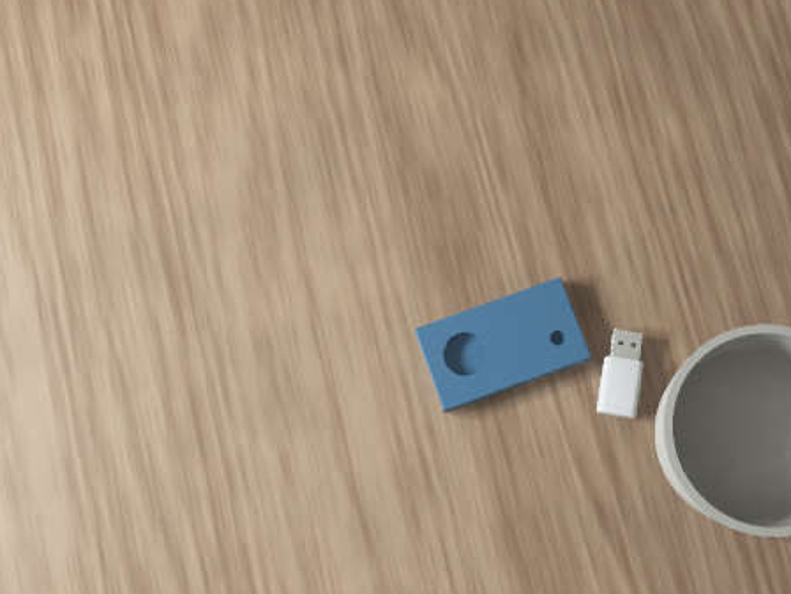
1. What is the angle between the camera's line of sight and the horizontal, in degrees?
77
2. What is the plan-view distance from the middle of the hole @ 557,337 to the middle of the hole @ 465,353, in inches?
1.5
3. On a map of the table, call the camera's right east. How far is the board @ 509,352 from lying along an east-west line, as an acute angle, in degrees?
19
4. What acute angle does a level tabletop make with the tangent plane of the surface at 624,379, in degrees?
0
